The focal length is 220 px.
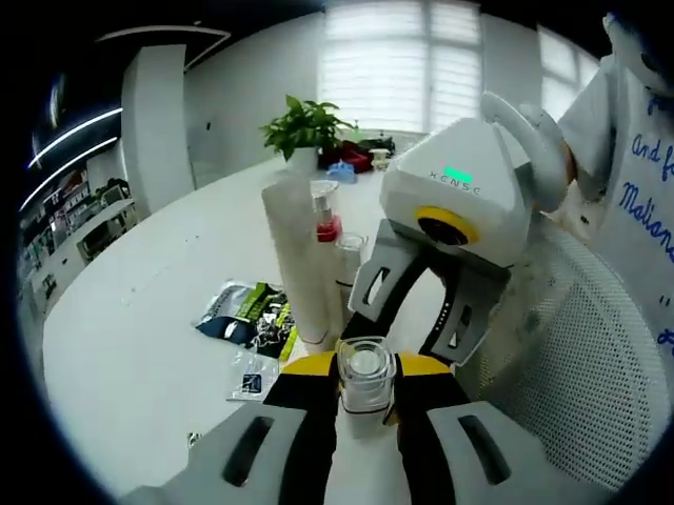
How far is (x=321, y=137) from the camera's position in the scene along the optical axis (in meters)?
0.831

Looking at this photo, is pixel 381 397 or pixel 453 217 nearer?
pixel 453 217

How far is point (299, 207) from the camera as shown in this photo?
14.9 cm

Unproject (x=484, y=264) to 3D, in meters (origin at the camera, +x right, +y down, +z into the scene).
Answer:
(0.067, 0.003, 0.106)

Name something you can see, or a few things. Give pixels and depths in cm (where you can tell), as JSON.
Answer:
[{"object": "small packet", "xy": [251, 375], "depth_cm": 20.0}, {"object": "tall white tube", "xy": [302, 263], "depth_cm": 15.8}, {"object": "potted plant", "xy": [305, 128], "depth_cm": 75.9}, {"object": "white table", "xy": [137, 347]}, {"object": "white mesh basket", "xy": [574, 363]}, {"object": "small clear bottle", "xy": [349, 261]}]

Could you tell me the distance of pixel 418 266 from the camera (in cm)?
13.9

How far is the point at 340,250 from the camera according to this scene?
0.192 metres

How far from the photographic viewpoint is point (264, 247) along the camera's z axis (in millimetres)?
415

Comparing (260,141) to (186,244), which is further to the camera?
(260,141)

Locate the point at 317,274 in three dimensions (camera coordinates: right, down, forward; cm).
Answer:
(-3.4, 1.3, 17.8)

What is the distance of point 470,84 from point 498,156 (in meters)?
2.395

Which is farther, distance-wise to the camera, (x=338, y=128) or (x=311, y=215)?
(x=338, y=128)

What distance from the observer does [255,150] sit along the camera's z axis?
231.5 centimetres

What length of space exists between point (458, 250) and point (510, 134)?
0.067m

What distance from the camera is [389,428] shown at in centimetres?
16.1

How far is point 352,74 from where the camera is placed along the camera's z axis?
5.542 feet

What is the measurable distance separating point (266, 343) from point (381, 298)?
17.7 cm

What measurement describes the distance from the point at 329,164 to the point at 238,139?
2.174 metres
